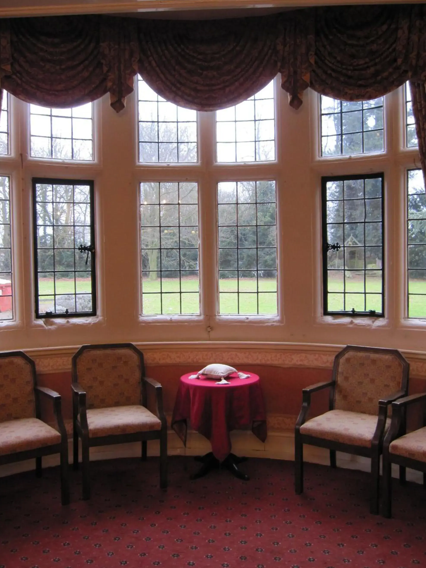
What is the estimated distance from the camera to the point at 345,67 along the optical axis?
4.32 metres

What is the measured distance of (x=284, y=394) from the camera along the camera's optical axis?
4750 mm

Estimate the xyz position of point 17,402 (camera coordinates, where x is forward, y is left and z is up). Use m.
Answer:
(4.24, 1.52, -0.92)

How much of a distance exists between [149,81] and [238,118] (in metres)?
0.89

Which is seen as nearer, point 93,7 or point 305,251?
point 93,7

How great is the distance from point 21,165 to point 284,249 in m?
2.35

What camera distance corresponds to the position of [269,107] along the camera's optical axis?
4916 mm

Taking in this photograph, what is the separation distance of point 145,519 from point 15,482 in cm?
128

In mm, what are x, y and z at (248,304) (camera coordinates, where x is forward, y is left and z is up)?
(4980, -319, -186)

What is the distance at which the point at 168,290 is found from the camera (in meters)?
5.00

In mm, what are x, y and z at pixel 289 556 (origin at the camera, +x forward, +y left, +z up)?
(3130, -434, -1551)

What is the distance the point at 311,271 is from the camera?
15.6ft

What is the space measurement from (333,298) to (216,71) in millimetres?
2171

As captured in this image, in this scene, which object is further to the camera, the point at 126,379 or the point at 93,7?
the point at 126,379

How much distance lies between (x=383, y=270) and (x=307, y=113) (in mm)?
1486

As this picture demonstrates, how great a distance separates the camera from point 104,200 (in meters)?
4.79

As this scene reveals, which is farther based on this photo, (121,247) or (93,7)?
(121,247)

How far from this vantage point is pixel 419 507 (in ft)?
12.2

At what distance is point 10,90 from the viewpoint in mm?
4260

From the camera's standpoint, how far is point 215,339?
16.1 ft

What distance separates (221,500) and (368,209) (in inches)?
103
